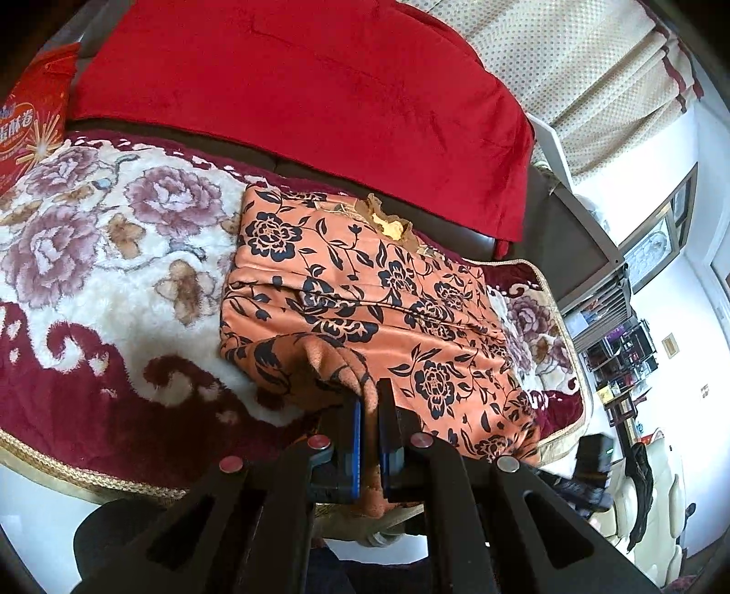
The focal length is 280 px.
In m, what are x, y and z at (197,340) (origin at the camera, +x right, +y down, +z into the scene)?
(-0.147, 0.023, 0.216)

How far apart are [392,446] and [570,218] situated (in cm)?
122.2

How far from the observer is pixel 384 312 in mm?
309

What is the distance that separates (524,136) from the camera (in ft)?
1.983

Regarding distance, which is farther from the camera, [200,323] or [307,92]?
[307,92]

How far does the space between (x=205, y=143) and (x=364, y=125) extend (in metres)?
0.317

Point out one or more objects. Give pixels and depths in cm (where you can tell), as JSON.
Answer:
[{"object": "floral blanket", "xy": [91, 255]}, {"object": "orange floral garment", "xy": [365, 291], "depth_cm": 31.4}, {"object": "red cover", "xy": [292, 100], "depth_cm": 40.8}]

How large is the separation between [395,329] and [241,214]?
23.7cm

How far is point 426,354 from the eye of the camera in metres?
0.325

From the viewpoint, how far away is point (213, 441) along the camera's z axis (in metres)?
0.178

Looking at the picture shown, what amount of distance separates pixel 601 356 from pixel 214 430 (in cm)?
454.2

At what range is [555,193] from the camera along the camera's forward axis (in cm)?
91.7

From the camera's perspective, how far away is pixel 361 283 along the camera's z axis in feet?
1.073

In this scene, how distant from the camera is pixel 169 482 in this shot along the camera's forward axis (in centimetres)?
13.8

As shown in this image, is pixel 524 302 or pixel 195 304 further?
pixel 524 302

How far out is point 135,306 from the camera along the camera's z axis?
0.185m

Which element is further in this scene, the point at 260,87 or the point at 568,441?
the point at 568,441

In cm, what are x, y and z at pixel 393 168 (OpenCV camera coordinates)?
(6.4, -31.3, 54.4)
